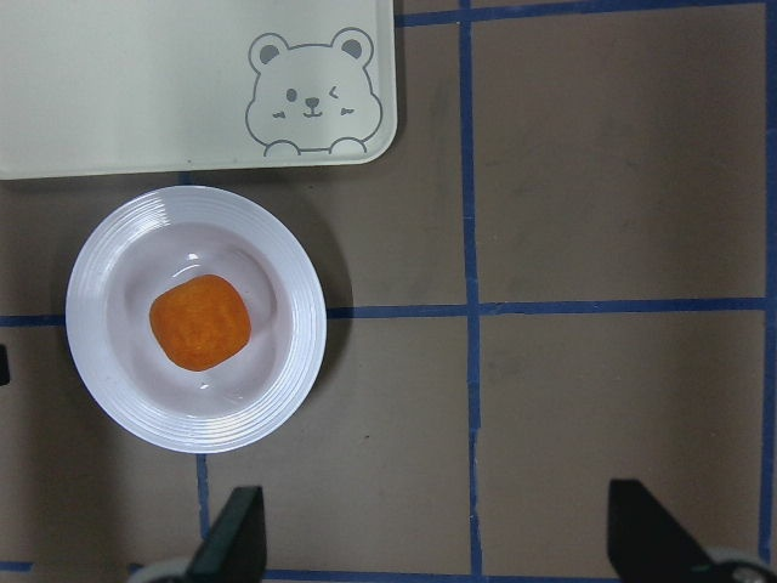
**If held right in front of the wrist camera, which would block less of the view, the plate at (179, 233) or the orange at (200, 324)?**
the orange

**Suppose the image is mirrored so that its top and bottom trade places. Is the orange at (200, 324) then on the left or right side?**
left

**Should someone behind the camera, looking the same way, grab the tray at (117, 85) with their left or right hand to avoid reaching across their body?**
left

